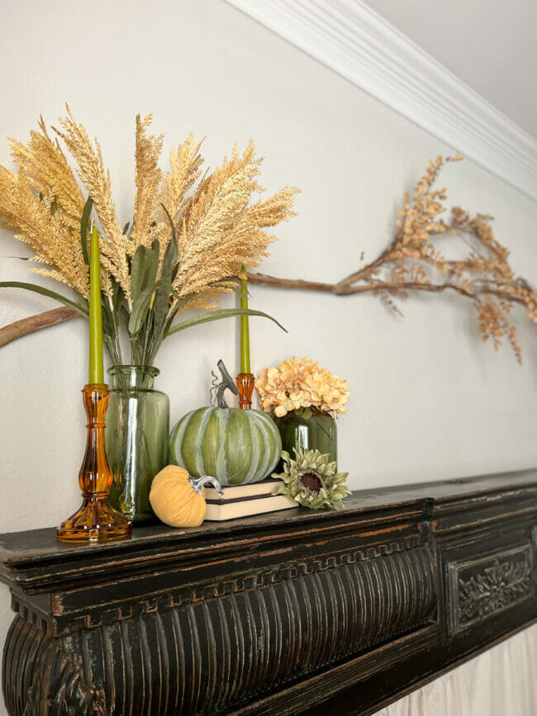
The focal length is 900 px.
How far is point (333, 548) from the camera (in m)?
1.60
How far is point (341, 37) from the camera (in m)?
2.13
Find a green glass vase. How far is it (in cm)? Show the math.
Location: (136, 438)
Endpoints: (133, 523), (136, 366)
Size in pixels = √((136 - 133)² + (523 - 366)²) = 157 px
Real size ≈ 24.7 cm
Distance from the camera = focal length · real size / size in pixels = 900 · 24.7 / 157 = 141.6 cm
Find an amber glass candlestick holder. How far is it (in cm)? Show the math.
Location: (95, 481)
Endpoints: (93, 540), (97, 383)
Size in pixels = √((97 - 93)² + (540 - 383)²) = 157 px
Real size ≈ 22.7 cm
Distance from the camera = focal length · real size / size in pixels = 900 · 22.7 / 157 = 130.1 cm
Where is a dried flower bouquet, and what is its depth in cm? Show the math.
Location: (301, 389)
Endpoints: (255, 385), (348, 393)
Size in pixels = √((348 - 255)² + (393 - 385)²) = 93 px
Real size ≈ 17.8 cm
Distance from the camera = focal length · real size / size in pixels = 900 · 17.8 / 93 = 172.3 cm
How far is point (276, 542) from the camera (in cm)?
148.3
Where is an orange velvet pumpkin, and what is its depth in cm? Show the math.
Location: (179, 497)
Endpoints: (154, 478), (204, 515)
Size in pixels = √((204 - 154)² + (515 - 478)²) = 62 px
Real size ≈ 9.3 cm
Distance from the camera = focal length · real size / size in pixels = 900 · 9.3 / 62 = 135.0 cm
